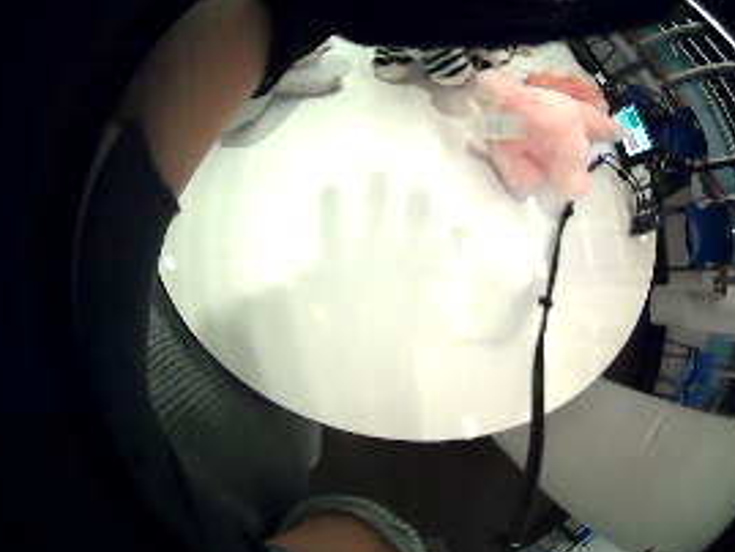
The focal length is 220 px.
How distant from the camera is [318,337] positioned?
0.562ft

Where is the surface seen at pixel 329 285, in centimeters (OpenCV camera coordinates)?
(-3.0, 0.7, 17.4)

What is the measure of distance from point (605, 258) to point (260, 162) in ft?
1.51

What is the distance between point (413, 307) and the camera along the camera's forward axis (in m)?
0.18

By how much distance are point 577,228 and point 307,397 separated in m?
0.38

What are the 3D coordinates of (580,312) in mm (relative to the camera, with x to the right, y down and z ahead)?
(272, 56, 196)

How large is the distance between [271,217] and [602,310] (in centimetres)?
42.8

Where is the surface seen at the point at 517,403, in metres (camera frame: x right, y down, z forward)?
(0.147, 0.141, 0.174)

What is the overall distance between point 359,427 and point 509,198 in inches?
10.20

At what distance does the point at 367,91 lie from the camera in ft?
0.57

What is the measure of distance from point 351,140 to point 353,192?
5.0 cm

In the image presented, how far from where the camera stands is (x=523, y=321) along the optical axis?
18.5 centimetres

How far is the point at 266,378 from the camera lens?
167mm

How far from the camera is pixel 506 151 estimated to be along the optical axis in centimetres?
14.9

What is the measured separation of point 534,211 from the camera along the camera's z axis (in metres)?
0.18

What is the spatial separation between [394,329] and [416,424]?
9.2cm

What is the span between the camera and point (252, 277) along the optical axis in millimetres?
170

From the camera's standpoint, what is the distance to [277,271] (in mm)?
171
